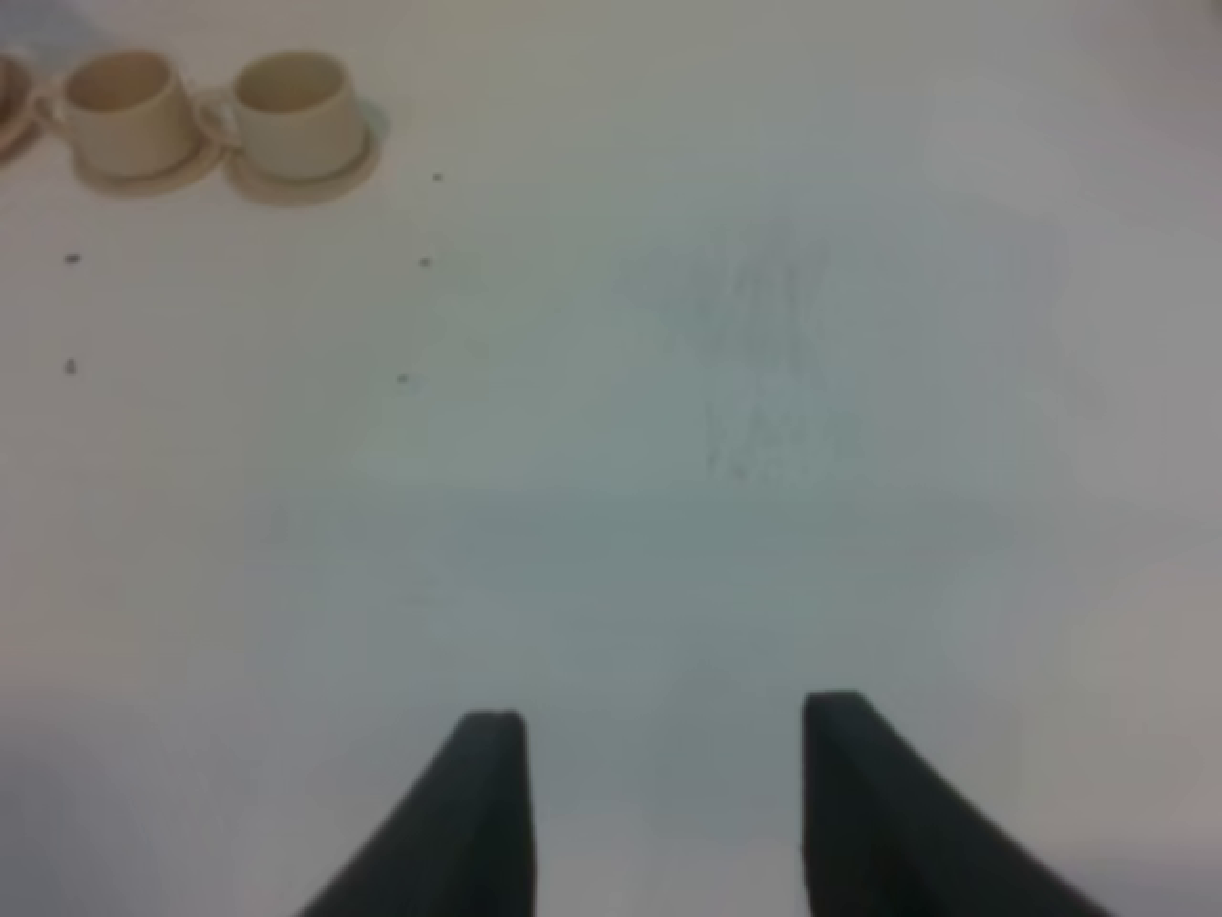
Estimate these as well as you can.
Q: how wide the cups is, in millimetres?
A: 55 mm
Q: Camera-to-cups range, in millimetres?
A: 493 mm
